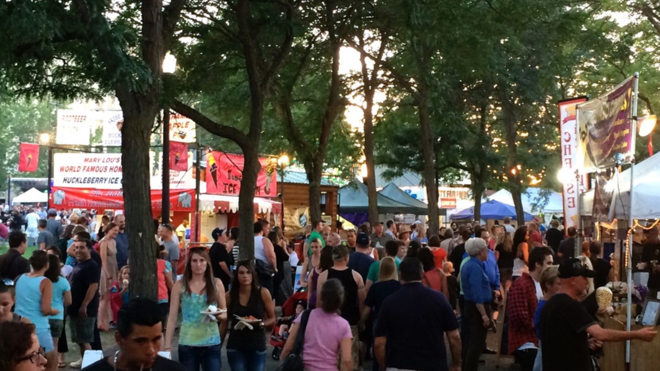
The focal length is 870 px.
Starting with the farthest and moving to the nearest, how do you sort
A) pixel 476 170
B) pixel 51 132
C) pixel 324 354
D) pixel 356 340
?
pixel 51 132, pixel 476 170, pixel 356 340, pixel 324 354

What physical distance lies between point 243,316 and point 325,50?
15.3m

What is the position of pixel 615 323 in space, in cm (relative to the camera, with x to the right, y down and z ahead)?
(347, 168, 1048)

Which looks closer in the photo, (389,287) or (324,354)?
(324,354)

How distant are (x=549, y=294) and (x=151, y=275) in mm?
5523

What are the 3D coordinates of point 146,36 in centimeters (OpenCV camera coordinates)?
(-235, -192, 1130)

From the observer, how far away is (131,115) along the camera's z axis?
424 inches

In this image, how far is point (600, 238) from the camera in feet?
54.1

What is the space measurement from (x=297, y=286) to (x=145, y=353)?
12.9 meters

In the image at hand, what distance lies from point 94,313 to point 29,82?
13.7 ft

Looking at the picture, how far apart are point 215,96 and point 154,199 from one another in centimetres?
527

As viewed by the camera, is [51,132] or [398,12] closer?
[398,12]

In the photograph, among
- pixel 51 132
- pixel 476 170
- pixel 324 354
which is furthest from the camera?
pixel 51 132

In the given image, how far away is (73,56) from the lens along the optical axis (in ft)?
43.0

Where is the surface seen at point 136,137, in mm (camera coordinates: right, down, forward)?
(-2360, -585, 10740)

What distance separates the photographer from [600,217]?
11.5 meters

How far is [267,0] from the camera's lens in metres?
16.7

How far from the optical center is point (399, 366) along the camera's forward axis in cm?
675

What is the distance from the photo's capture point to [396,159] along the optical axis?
34.8 metres

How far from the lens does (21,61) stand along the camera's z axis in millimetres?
12146

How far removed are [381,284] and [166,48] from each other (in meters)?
6.26

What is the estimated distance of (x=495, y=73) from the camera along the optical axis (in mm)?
26555

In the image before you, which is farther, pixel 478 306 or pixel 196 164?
pixel 196 164
